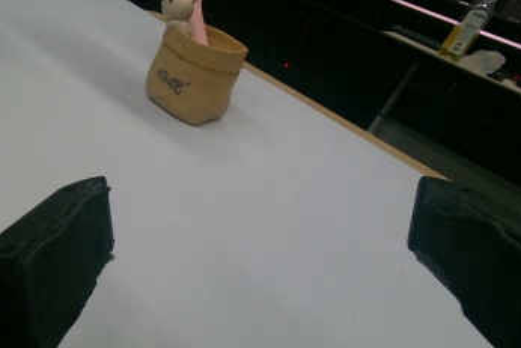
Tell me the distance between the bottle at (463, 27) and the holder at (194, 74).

116.8 cm

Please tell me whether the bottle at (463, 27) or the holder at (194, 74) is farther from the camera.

the bottle

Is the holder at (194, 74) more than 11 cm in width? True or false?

false

